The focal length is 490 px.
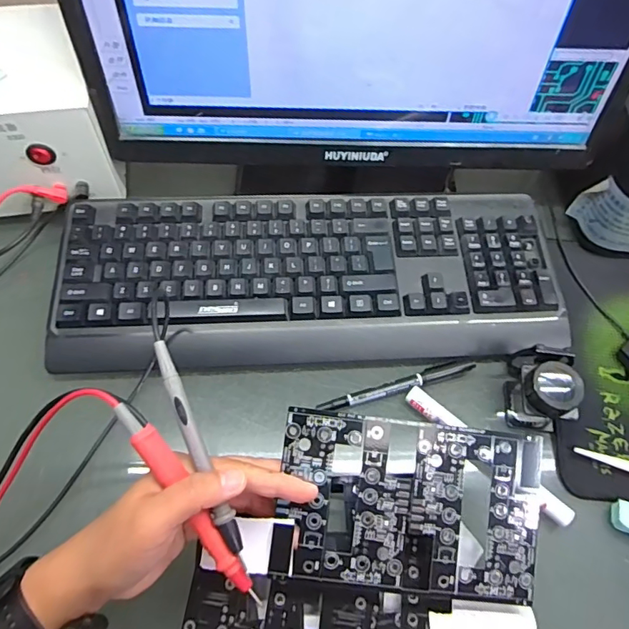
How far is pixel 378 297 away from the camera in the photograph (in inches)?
16.38

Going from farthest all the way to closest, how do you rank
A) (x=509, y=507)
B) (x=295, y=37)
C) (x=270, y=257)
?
(x=270, y=257)
(x=295, y=37)
(x=509, y=507)

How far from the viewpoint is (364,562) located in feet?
0.993

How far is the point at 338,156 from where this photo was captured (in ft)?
1.451

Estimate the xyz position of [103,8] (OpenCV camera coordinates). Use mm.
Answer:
(-150, -219, 351)

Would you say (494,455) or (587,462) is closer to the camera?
(494,455)

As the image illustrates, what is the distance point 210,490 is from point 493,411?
0.248m

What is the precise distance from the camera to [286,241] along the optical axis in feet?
1.422

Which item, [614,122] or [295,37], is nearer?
[295,37]

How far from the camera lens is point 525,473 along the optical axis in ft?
1.040

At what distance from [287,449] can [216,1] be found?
313 mm

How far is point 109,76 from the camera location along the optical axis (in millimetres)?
388

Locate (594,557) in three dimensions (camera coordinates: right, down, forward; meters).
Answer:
(0.201, 0.175, 0.354)

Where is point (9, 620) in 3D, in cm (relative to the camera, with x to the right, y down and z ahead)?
(-16.1, 16.2, 26.0)

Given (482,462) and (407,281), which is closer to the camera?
(482,462)

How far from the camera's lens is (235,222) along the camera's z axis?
438 millimetres

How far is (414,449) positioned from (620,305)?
0.283 m

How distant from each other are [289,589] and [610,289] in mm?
391

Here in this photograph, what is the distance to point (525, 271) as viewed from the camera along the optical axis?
437mm

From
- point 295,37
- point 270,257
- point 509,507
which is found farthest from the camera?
point 270,257

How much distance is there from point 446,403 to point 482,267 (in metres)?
0.126

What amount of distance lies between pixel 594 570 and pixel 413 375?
7.32 inches

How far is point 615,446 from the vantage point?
0.392 meters
